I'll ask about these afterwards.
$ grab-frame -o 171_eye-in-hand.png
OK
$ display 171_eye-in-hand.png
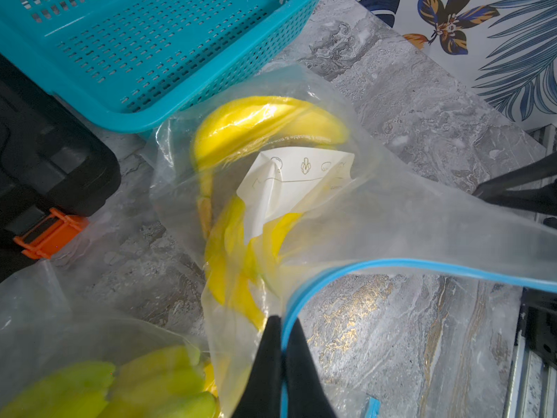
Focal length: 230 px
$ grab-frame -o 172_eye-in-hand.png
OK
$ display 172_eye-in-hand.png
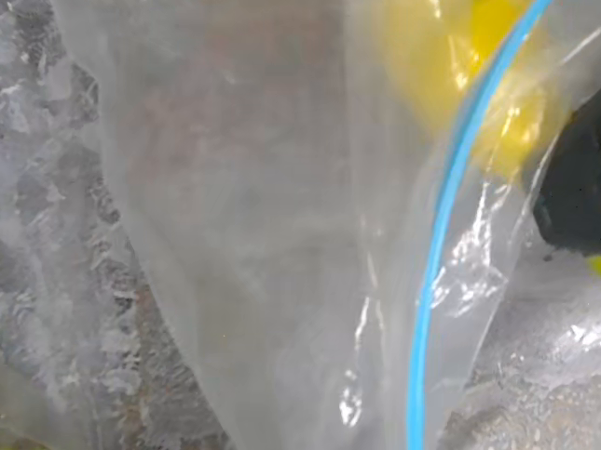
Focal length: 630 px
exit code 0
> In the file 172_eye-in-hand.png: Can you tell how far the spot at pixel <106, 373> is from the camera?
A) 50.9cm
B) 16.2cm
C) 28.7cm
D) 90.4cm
B) 16.2cm
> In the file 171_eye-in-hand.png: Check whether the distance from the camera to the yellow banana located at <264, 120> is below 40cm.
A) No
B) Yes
B) Yes
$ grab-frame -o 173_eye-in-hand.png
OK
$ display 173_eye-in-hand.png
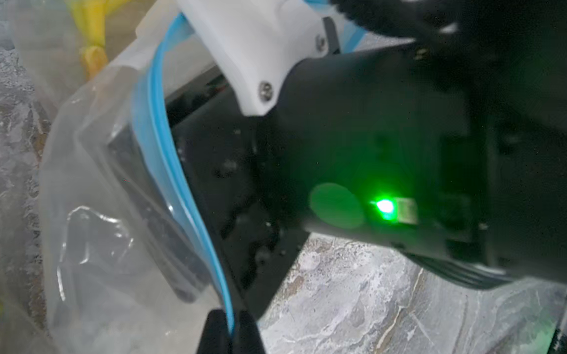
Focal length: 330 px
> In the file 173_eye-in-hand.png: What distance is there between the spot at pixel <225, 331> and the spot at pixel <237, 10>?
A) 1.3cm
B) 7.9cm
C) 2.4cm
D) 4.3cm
B) 7.9cm
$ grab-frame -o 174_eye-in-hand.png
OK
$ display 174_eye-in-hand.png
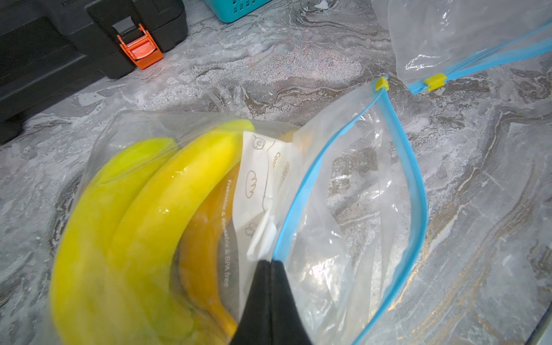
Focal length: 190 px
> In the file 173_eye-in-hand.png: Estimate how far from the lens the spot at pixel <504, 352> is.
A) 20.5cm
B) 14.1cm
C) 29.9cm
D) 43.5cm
C) 29.9cm
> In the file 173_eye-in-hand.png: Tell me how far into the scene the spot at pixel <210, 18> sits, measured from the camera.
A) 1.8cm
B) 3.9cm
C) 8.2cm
C) 8.2cm
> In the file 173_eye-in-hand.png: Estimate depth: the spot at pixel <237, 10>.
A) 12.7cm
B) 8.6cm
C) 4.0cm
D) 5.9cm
B) 8.6cm
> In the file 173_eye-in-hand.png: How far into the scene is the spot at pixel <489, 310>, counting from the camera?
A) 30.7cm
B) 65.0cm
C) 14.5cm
A) 30.7cm
